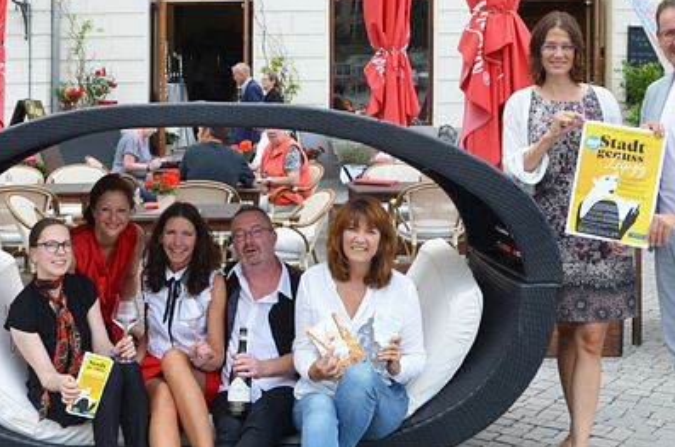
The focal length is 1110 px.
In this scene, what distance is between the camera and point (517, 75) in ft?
24.2

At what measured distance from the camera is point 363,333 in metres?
4.24

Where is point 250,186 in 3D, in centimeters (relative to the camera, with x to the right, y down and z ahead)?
(-72, -31, 913)

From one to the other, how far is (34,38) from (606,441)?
12687 mm

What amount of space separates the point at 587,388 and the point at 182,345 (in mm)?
1617

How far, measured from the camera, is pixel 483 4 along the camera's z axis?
24.7 ft

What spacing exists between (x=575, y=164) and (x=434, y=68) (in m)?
12.3

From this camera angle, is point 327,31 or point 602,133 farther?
point 327,31

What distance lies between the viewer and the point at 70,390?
416 centimetres

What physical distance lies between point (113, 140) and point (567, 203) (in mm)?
12364

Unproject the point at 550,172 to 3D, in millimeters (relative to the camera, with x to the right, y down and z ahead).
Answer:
(845, -204, 4478)

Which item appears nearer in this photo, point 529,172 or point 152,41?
point 529,172

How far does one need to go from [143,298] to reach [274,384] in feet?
2.43

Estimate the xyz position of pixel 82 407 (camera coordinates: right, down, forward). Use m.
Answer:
(-0.96, 0.69, 4.17)

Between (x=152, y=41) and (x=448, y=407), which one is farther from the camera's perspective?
(x=152, y=41)

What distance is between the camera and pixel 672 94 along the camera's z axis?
4.40 metres

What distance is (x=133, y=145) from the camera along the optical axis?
1049cm

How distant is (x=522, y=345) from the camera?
13.8 feet

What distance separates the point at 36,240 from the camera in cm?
432

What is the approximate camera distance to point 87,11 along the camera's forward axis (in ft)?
53.3

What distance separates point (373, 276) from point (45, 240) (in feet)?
4.21
